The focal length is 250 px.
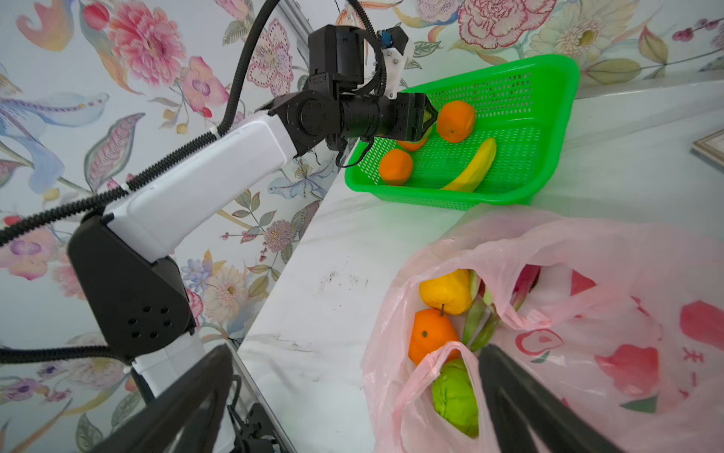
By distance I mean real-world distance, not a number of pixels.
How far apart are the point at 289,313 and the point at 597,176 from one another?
1.992 feet

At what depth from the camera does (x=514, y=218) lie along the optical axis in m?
0.311

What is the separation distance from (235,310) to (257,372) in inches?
7.38

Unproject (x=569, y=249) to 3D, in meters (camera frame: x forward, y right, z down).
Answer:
(0.216, 0.186, 0.028)

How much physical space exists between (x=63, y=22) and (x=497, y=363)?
70.7 cm

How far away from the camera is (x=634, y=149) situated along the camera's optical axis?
1.155ft

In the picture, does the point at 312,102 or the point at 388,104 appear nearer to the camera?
the point at 312,102

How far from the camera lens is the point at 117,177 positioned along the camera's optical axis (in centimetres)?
48.7

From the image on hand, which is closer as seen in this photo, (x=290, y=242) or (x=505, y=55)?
(x=505, y=55)

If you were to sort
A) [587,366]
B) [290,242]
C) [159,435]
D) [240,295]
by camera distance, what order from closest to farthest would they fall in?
[159,435]
[587,366]
[240,295]
[290,242]

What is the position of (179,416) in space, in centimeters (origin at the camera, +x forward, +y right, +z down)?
(6.8, -4.7, 5.1)

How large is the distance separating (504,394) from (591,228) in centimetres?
19.5

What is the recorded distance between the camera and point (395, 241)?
51.4 centimetres

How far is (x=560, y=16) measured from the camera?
407mm

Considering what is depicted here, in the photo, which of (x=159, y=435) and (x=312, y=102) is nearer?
(x=159, y=435)

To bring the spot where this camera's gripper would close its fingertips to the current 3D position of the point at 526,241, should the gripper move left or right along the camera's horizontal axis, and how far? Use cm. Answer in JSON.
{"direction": "right", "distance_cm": 14.4}

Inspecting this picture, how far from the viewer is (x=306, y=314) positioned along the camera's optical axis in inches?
21.83

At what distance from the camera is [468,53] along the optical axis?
1.723 ft

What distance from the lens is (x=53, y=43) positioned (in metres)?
0.411

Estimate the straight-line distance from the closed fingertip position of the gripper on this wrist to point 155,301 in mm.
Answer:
215

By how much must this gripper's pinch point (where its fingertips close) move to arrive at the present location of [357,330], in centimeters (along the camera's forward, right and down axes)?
(37.0, 1.1, 14.8)

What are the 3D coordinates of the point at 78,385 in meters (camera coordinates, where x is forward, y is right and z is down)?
(0.494, -0.533, 0.315)

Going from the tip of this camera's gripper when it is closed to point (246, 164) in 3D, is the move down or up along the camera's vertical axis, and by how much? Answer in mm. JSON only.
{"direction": "up", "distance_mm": 99}

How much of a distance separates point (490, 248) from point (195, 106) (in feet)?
2.049

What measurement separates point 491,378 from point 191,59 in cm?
69.6

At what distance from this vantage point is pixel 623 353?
0.789 feet

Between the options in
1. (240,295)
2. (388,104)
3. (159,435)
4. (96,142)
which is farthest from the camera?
(240,295)
